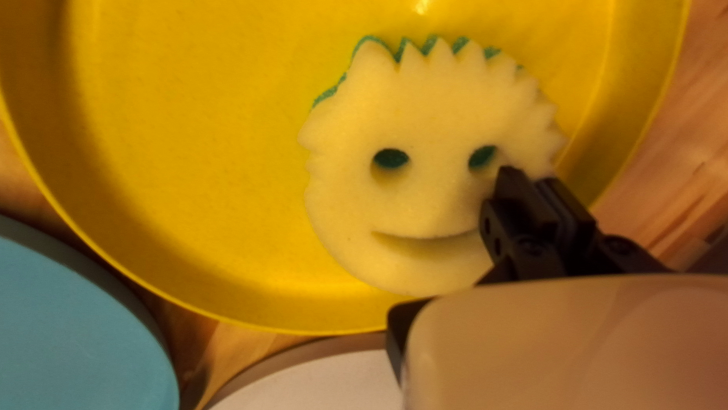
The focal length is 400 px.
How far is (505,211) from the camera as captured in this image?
0.14 metres

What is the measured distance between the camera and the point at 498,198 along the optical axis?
0.15 m

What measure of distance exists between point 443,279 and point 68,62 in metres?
0.16

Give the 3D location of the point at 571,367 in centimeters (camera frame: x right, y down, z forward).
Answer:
(3.3, 2.6, 6.3)

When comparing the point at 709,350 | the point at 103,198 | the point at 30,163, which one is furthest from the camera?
the point at 103,198

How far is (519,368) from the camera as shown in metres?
0.06

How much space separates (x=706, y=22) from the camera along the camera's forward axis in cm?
18.5

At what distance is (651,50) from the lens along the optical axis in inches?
6.61

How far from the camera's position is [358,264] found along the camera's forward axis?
16.3 centimetres

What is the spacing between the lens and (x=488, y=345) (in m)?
0.07

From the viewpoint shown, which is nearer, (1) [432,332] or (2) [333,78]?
(1) [432,332]

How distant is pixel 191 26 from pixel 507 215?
0.13 meters

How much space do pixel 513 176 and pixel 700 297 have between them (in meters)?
0.07

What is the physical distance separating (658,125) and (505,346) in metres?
0.21

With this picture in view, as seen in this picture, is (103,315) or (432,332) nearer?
(432,332)

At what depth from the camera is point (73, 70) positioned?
144 mm

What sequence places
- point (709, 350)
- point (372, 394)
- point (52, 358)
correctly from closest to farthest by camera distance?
point (709, 350) < point (52, 358) < point (372, 394)

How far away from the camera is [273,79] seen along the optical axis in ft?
0.53

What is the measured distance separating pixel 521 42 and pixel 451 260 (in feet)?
0.32

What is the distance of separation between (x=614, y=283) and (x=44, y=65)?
179 millimetres

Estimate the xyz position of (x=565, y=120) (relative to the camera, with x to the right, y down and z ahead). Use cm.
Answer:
(10.0, -4.0, 19.4)

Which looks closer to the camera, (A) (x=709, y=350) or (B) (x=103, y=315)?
(A) (x=709, y=350)

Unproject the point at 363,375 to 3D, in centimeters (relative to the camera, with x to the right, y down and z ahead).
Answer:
(0.3, 11.9, 27.9)
